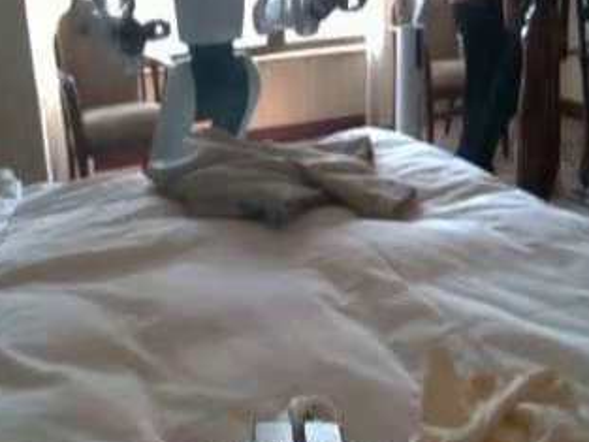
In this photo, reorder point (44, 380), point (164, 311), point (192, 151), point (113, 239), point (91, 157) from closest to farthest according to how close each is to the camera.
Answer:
point (44, 380) → point (164, 311) → point (113, 239) → point (192, 151) → point (91, 157)

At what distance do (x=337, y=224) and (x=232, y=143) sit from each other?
423 mm

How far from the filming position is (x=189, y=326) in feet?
2.630

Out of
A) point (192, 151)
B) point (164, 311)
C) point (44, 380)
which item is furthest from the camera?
point (192, 151)

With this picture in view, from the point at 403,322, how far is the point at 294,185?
45.3 cm

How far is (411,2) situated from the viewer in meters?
4.171

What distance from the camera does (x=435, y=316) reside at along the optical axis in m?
0.777

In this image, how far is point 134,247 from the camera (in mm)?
1054

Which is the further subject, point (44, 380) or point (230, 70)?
point (230, 70)

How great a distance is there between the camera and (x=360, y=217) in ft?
3.806

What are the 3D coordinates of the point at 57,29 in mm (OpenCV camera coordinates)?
(-1371, -831, 3479)

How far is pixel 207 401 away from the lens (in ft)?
2.175

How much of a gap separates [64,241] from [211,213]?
0.280m

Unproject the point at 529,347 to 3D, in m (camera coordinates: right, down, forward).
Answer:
(0.267, 0.108, 0.707)

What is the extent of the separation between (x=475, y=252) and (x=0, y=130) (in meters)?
2.803

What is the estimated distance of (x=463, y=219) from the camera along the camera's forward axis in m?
1.081

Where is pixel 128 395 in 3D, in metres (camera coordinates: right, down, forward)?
(-0.185, 0.146, 0.672)

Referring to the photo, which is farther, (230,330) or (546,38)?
(546,38)

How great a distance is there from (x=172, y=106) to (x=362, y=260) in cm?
99.6

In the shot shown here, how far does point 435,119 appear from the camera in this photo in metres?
4.272

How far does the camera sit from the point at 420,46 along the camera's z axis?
3.580 m

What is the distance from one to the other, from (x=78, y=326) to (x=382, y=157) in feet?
2.818
